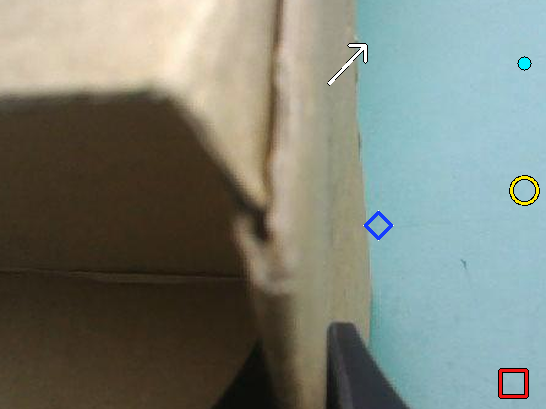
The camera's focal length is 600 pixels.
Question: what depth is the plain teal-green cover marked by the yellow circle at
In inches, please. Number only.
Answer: 9.7

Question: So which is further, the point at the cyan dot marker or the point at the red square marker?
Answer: point at the cyan dot marker

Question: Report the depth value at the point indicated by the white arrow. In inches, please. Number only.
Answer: 12.1

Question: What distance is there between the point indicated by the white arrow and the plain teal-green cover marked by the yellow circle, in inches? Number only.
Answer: 4.4

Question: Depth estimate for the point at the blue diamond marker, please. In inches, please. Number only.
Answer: 9.8

